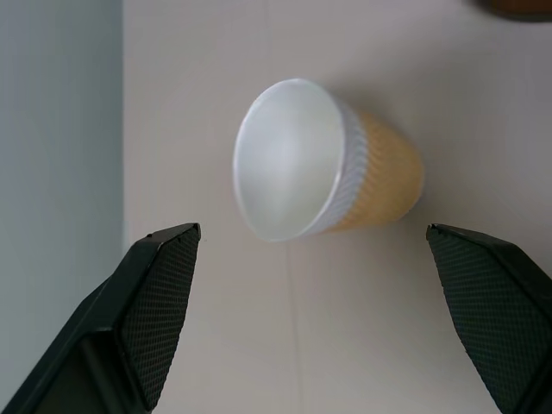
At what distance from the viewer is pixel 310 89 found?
14.9cm

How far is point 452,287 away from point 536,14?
0.464 ft

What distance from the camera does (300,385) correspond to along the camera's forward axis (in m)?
0.255

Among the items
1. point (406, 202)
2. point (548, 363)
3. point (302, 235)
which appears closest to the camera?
point (548, 363)

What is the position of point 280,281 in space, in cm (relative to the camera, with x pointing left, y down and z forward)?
(-0.4, 5.8, 27.0)

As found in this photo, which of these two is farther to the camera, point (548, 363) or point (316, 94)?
point (316, 94)

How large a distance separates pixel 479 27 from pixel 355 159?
0.107 metres

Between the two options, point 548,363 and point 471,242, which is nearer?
point 548,363

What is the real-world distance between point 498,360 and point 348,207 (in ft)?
0.274

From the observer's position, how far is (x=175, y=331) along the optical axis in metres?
0.081

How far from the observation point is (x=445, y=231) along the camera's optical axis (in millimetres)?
95

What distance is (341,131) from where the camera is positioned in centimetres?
13.2

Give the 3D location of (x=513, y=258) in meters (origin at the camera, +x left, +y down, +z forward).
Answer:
(-0.051, 0.011, 0.071)

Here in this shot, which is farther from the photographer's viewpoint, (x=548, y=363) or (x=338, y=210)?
(x=338, y=210)

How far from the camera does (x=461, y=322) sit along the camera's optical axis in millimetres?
86

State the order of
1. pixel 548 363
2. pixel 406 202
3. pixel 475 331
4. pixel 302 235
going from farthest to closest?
pixel 406 202, pixel 302 235, pixel 475 331, pixel 548 363

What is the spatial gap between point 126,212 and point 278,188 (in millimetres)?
437

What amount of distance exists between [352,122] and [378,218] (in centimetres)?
5.9

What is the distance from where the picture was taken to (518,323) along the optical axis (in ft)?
0.214

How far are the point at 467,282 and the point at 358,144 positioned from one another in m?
0.068

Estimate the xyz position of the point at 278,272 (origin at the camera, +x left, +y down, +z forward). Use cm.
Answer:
(-0.2, 5.1, 27.3)

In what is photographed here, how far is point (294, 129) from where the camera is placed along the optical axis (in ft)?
0.579

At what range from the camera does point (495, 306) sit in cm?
7.2
